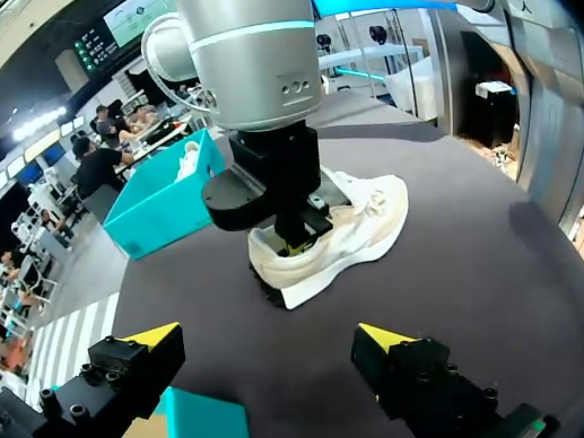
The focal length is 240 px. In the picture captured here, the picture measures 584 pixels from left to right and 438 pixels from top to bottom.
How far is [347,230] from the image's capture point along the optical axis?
1.018 ft

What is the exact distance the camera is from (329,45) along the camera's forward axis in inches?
157.04

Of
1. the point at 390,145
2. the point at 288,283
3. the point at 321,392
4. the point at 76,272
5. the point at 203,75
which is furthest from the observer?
the point at 76,272

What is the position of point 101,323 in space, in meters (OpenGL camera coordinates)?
(-1.683, -0.906, -1.465)

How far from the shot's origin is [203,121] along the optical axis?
7.775ft

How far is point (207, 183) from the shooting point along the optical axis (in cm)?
22.9

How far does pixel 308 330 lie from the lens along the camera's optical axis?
30.1 centimetres

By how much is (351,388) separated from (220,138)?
3.522 ft

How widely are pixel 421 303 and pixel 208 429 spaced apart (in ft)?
0.981

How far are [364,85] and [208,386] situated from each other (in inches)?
169.02

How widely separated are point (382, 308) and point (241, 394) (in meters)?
0.225

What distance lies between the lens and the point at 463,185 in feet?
1.293

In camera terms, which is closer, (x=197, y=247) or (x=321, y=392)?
(x=321, y=392)

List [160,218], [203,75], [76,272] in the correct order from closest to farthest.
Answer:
[203,75] < [160,218] < [76,272]

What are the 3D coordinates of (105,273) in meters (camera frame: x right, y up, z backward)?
(-2.036, -0.570, -1.988)

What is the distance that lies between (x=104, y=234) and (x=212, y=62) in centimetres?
377.1

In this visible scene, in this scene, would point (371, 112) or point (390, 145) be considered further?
point (371, 112)

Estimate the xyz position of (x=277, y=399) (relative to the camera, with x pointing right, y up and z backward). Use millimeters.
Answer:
(-13, -225, -238)

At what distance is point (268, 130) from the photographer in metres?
0.182

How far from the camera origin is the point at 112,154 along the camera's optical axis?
155.9cm

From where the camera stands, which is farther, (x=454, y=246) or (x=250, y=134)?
(x=454, y=246)

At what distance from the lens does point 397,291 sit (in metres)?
0.302

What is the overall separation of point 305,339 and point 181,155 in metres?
0.742
